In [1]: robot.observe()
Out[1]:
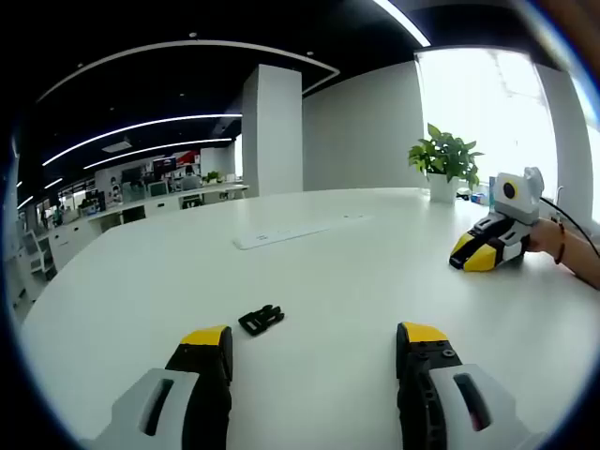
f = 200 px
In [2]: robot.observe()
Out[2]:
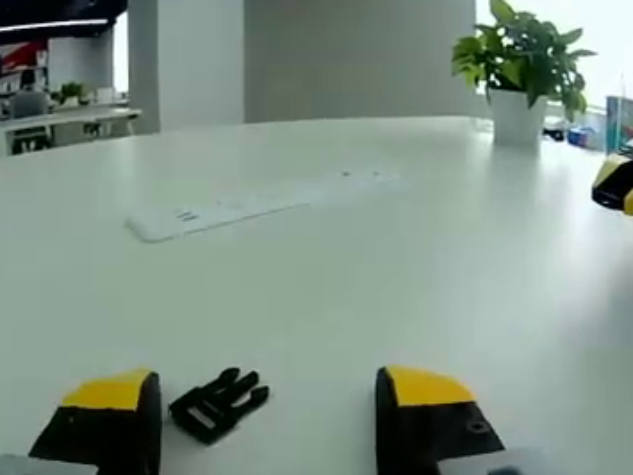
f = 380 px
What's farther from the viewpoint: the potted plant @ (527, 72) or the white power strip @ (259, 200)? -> potted plant
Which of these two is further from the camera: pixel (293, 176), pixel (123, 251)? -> pixel (293, 176)
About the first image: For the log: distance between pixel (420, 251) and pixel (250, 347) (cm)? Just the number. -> 24.0
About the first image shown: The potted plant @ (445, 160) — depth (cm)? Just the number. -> 64.5
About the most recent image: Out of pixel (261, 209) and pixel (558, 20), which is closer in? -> pixel (261, 209)
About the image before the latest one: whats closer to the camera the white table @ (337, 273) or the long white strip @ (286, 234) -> white table
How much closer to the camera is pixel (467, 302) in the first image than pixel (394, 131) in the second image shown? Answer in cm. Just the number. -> 66.9
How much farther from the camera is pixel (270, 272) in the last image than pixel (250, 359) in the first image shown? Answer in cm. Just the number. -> 10.9
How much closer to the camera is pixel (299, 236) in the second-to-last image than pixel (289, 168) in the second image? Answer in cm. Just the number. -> 12.1
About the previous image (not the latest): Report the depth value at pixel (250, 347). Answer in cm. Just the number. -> 11.0
